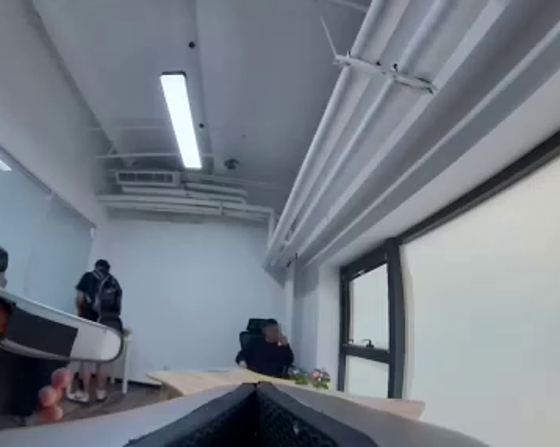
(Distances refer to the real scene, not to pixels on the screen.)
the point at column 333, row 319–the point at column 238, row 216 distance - 1.98m
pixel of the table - column 215, row 380
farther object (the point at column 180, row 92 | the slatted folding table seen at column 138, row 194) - slatted folding table not visible
